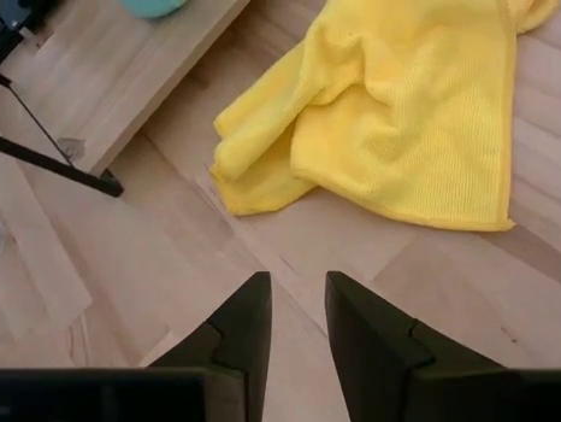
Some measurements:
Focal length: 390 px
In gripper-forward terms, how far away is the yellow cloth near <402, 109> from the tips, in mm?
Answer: 173
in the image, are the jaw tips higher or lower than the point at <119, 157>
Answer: lower
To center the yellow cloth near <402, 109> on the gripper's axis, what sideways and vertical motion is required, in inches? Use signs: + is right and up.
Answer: 3.0, 1.3
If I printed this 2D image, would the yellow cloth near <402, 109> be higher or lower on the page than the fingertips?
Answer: higher
